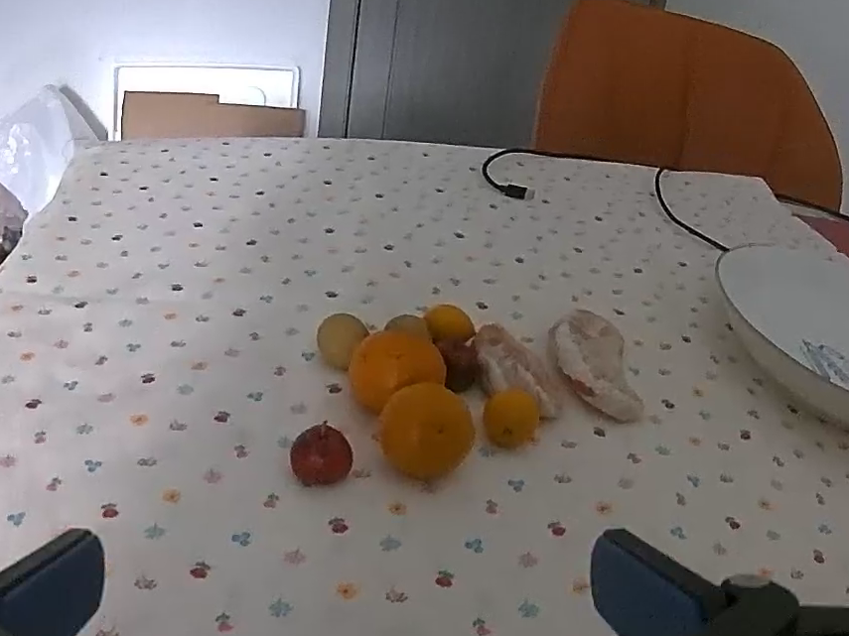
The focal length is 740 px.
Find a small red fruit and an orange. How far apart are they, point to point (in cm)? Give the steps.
Small red fruit: at (323, 456), depth ~ 29.2 cm
Orange: at (428, 430), depth ~ 29.1 cm
Offset in the image plane ~ 4.3 cm
Depth offset = 29.2 - 29.1 = 0.1 cm
Straight-line distance = sqrt(offset in the image plane**2 + depth offset**2) = sqrt(4.3**2 + 0.1**2) = 4.3 cm
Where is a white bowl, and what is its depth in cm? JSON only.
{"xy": [847, 348], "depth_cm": 43.3}
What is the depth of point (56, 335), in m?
0.361
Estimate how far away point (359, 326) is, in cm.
36.1
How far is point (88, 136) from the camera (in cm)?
159.6
